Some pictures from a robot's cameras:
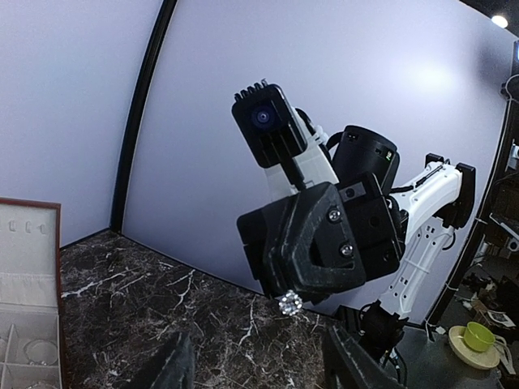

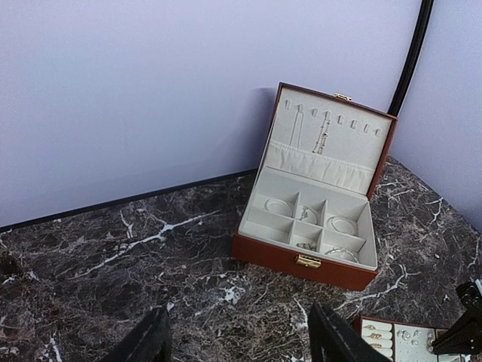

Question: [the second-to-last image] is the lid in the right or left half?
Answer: left

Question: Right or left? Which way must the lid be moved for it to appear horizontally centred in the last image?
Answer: left

